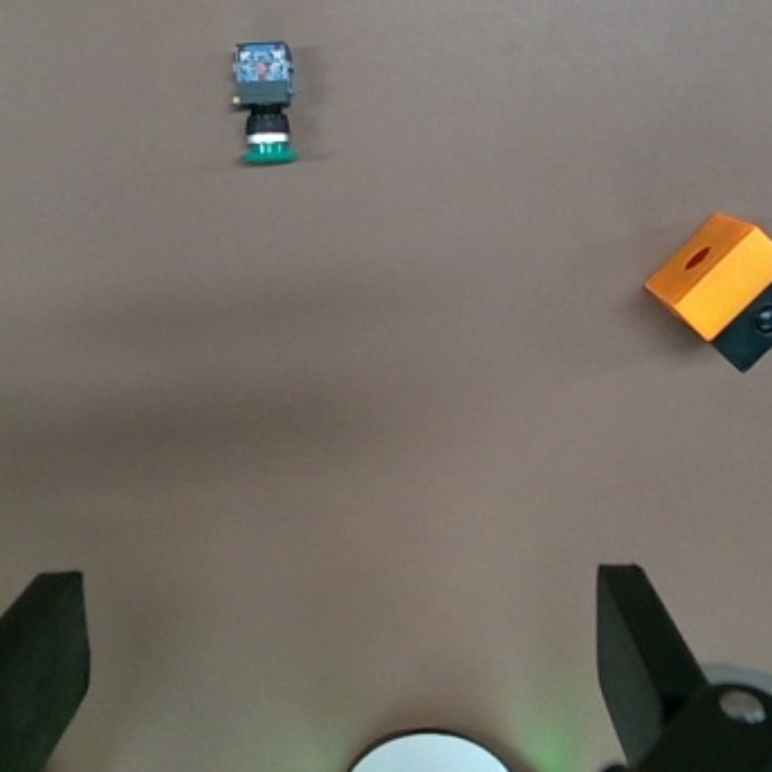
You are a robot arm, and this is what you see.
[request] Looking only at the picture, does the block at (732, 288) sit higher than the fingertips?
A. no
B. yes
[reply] B. yes
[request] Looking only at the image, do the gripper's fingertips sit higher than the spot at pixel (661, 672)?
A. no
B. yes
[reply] B. yes
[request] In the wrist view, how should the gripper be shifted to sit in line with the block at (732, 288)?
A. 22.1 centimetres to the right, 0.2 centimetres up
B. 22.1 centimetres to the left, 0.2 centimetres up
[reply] A. 22.1 centimetres to the right, 0.2 centimetres up
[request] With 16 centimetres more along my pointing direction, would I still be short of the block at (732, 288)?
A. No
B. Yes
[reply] B. Yes
